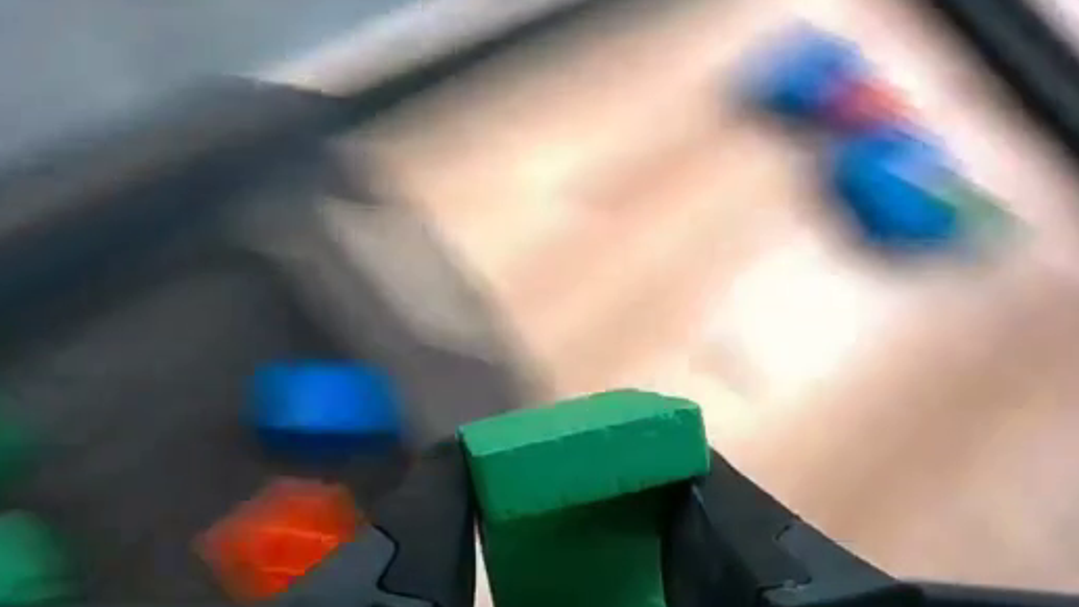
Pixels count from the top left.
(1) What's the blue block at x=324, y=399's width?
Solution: 44 mm
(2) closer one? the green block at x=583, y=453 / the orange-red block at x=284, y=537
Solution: the green block
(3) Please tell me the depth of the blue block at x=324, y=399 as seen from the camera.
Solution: 207 mm
